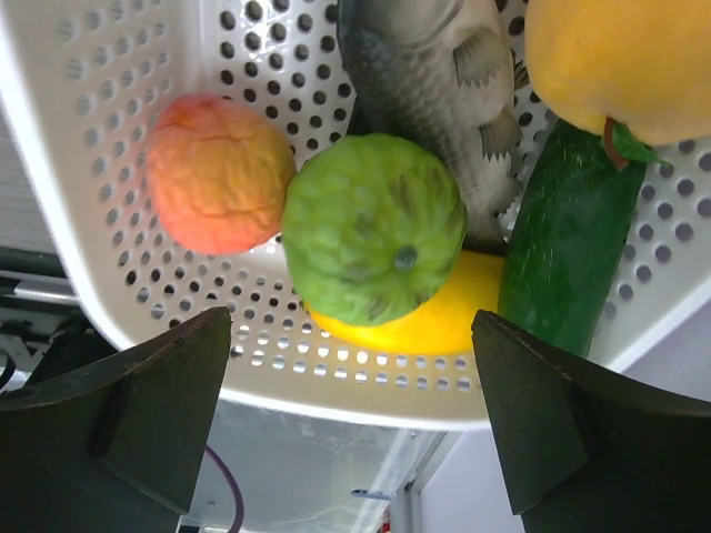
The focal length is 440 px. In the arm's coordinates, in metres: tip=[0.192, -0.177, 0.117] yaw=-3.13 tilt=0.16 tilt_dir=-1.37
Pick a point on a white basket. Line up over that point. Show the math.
White basket: pixel (90, 67)
Spot straight below the gripper: (350, 296)
Offset right in the picture ≈ -0.086 m
Offset up in the picture ≈ 0.069 m
Picture right, in the arm's axes = (cos(yaw), sin(yaw)) = (cos(-3.13), sin(-3.13)) = (-1.000, -0.012)
Picture up, in the arm's axes = (-sin(yaw), cos(yaw)) = (0.012, -1.000)
Move = offset right × picture right + offset up × picture up = -0.086 × (-1.000, -0.012) + 0.069 × (0.012, -1.000) = (0.087, -0.068) m
Goal = tip + move = (0.192, -0.177) + (0.087, -0.068) = (0.279, -0.245) m
Distance to move = √(0.087² + (-0.068)²) = 0.110 m
Lined up before moving (within 0.02 m)? 0.110 ≥ 0.02, so no
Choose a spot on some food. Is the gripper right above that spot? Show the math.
Food: pixel (220, 163)
Spot straight below the gripper: (350, 296)
Offset right in the picture ≈ -0.054 m
Offset up in the picture ≈ 0.030 m
Picture right, in the arm's axes = (cos(yaw), sin(yaw)) = (cos(-3.13), sin(-3.13)) = (-1.000, -0.012)
Picture up, in the arm's axes = (-sin(yaw), cos(yaw)) = (0.012, -1.000)
Move = offset right × picture right + offset up × picture up = -0.054 × (-1.000, -0.012) + 0.030 × (0.012, -1.000) = (0.054, -0.029) m
Goal = tip + move = (0.192, -0.177) + (0.054, -0.029) = (0.246, -0.206) m
Distance to move = √(0.054² + (-0.029)²) = 0.061 m
Lined up (within 0.02 m)? 0.061 ≥ 0.02, so no
